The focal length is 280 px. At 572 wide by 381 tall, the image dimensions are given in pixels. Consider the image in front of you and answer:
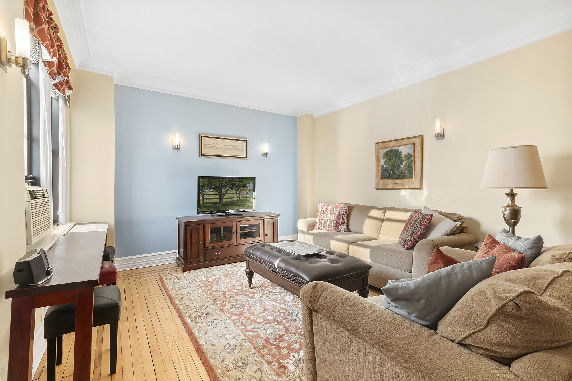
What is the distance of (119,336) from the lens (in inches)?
86.0

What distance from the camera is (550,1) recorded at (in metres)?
2.38

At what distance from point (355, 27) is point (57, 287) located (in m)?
2.97

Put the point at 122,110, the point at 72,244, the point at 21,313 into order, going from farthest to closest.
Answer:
the point at 122,110 → the point at 72,244 → the point at 21,313

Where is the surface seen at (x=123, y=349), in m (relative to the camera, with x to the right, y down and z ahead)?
(-1.15, 1.12, 2.01)

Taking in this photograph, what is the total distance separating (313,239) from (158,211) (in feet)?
7.59

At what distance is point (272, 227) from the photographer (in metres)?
4.56

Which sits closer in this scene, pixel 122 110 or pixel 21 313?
pixel 21 313

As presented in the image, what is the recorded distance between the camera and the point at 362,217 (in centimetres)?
414

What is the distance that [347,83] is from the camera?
417 centimetres

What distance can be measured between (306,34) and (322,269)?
2259 mm

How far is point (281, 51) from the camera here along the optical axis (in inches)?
125

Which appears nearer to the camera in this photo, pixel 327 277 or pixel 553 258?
pixel 553 258

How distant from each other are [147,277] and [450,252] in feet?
11.0

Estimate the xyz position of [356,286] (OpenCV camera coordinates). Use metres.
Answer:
(0.62, 0.84, 2.49)

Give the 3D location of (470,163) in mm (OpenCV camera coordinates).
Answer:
(2081, -306, 3207)

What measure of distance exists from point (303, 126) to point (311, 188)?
1197 mm

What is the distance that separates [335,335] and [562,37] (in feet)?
10.8

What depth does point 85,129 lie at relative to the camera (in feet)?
10.9

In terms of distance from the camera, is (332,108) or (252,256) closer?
(252,256)

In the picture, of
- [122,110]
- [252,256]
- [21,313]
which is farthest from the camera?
[122,110]

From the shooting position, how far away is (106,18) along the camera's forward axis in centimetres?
258

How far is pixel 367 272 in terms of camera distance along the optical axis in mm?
2574
